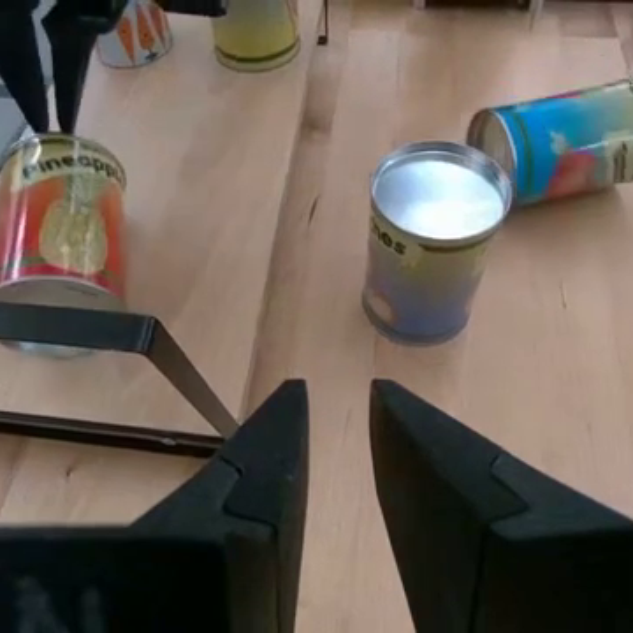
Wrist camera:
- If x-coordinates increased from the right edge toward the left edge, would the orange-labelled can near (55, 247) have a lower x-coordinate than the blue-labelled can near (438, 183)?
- No.
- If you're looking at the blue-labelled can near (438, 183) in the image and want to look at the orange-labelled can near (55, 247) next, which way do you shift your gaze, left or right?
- Left.
